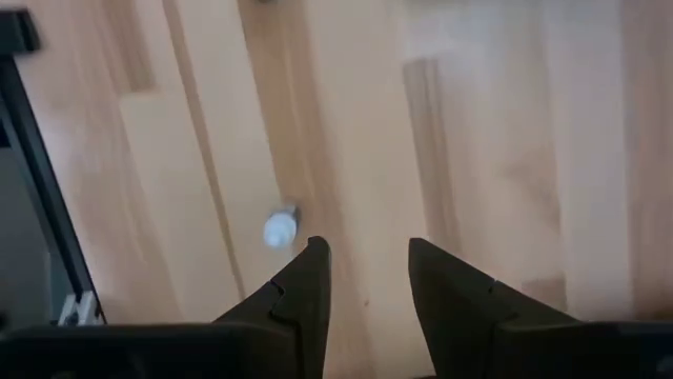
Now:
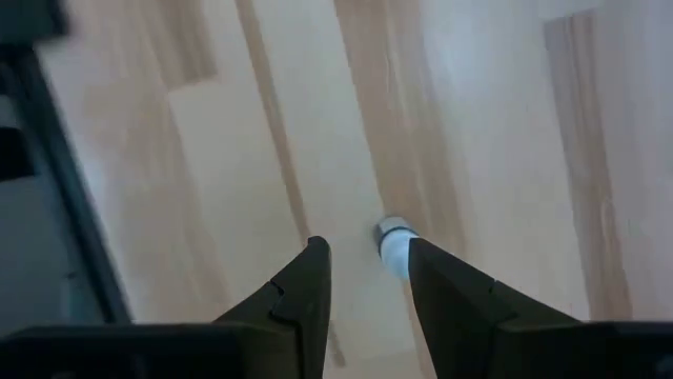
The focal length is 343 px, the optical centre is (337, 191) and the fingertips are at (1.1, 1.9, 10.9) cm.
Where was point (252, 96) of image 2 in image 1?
[182, 105]
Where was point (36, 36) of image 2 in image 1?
[14, 49]
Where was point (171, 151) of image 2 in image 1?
[120, 143]
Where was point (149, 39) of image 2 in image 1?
[103, 55]
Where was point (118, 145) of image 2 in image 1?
[78, 136]
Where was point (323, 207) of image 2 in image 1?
[236, 196]
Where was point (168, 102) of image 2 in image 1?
[118, 106]
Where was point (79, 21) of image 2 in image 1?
[47, 39]
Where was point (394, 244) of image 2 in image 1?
[276, 222]
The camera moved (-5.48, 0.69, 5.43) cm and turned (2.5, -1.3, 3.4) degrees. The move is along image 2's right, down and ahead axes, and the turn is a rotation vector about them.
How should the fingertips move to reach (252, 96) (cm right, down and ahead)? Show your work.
In image 1: (182, 105)
Lens distortion: small
Without the rotation = (182, 105) rotated by (-2.5, 1.3, -3.4) degrees = (188, 130)
Disparity in x = 188 - 252 = -64 px
Pixels from centre = 188 - 337 = -149 px
Depth = (focal length * move right - pixels from centre * move ahead) / disparity = (343 * (-5.48) - (-149) * 5.43) / (-64) = (-1879.64 - (-809.07)) / (-64) = -1070.57 / (-64) = 16.7 cm
Right of the camera = (x - centre x) * depth / focal length = (252 - 337) * 16.7 / 343 = -4.1 cm
Down from the camera = (y - centre y) * depth / focal length = (96 - 191) * 16.7 / 343 = -4.6 cm
Offset = (right, down, depth) - fingertips = (-4.1, -4.6, 16.7) - (1.1, 1.9, 10.9) = (-5.2, -6.5, 5.8) cm
If I closed now, would that point be between the fingertips? no
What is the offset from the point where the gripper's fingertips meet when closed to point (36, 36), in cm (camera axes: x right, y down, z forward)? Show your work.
In image 1: (14, 49)
Lens distortion: small
Without the rotation = (14, 49) rotated by (-2.5, 1.3, -3.4) degrees = (26, 87)
Disparity in y = 87 - 36 = 51 px
Pixels from centre = 87 - 191 = -104 px
Depth = (focal length * move down - pixels from centre * move ahead) / disparity = (343 * 0.69 - (-104) * 5.43) / 51 = (236.67 - (-564.72)) / 51 = 801.39 / 51 = 15.7 cm
Right of the camera: about -14.0 cm
Down from the camera: about -7.2 cm
Offset = (right, down, depth) - fingertips = (-14.0, -7.2, 15.7) - (1.1, 1.9, 10.9) = (-15.1, -9.1, 4.8) cm
If I closed now, would that point be between the fingertips? no
